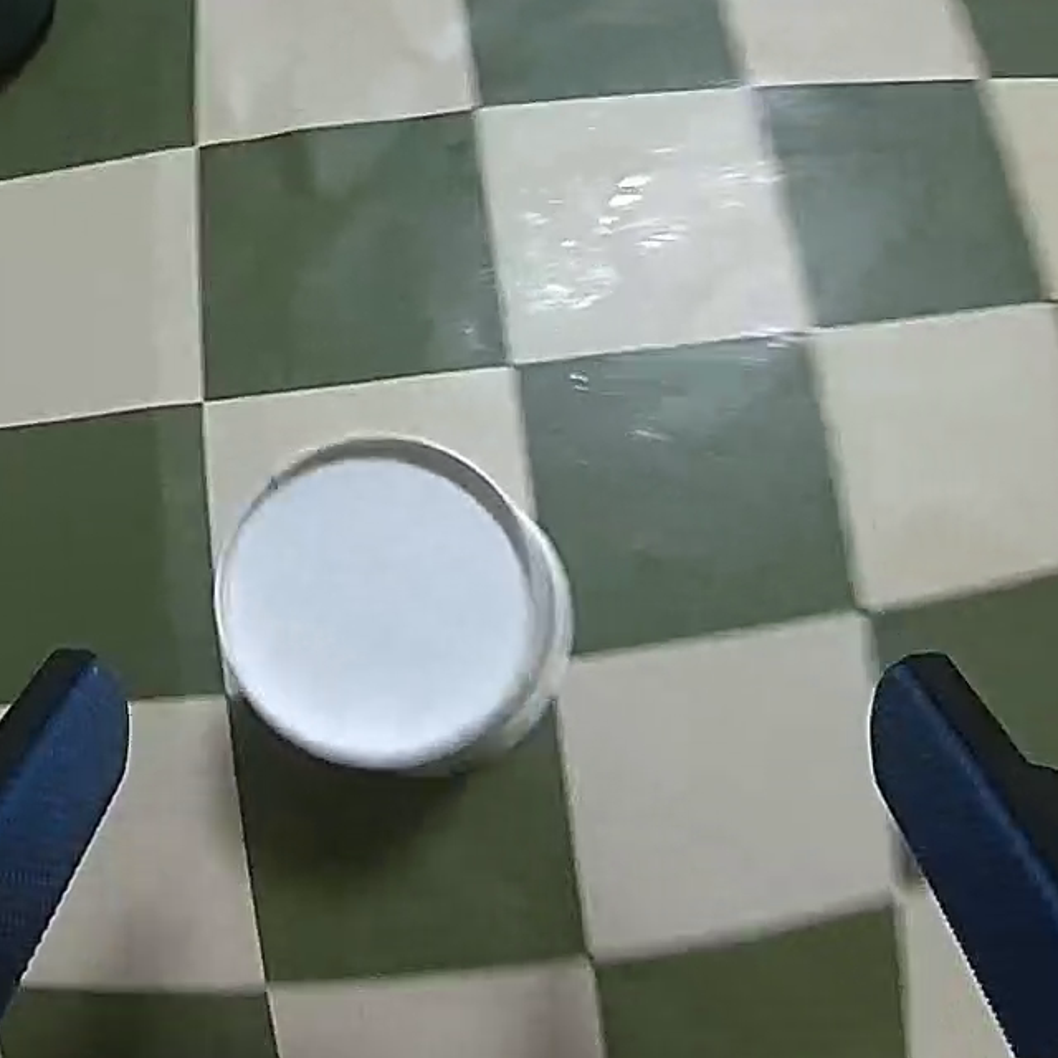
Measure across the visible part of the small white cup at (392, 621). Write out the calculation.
Real size ~ 5.5 cm
Opposite edges: (392, 438), (392, 772)
Size in pixels = 772 - 438 = 334 px
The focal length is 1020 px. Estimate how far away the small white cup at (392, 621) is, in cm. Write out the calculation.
Distance from the camera = focal length * real size / size in pixels = 1020 * 5.5 / 334 = 16.8 cm
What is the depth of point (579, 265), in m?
0.271
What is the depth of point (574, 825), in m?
0.231
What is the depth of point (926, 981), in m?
0.217
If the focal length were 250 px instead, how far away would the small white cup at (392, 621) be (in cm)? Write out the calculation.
Distance from the camera = focal length * real size / size in pixels = 250 * 5.5 / 334 = 4.1 cm
